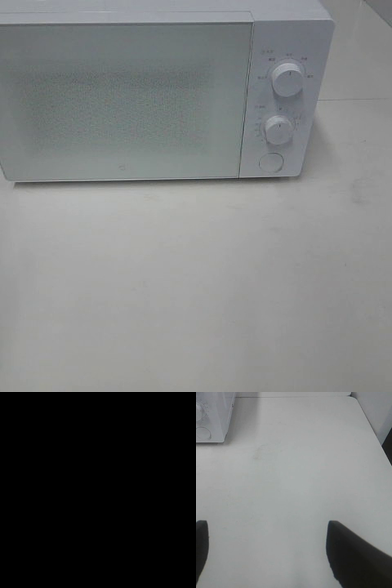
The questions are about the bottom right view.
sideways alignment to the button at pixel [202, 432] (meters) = left by 0.147
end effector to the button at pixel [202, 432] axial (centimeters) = 40.3
